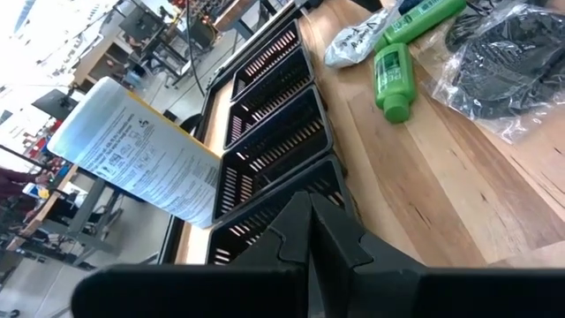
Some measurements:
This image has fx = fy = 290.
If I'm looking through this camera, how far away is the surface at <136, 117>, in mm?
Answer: I'd estimate 326 mm.
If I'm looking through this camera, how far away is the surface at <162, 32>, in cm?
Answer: The surface at <162, 32> sits about 503.9 cm away.
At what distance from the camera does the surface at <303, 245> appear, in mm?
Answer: Looks like 66 mm.
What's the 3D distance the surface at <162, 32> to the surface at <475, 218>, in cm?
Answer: 584.8 cm
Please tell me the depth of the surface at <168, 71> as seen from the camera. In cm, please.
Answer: Looks like 548.5 cm.
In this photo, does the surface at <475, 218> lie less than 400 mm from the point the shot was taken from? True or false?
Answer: True
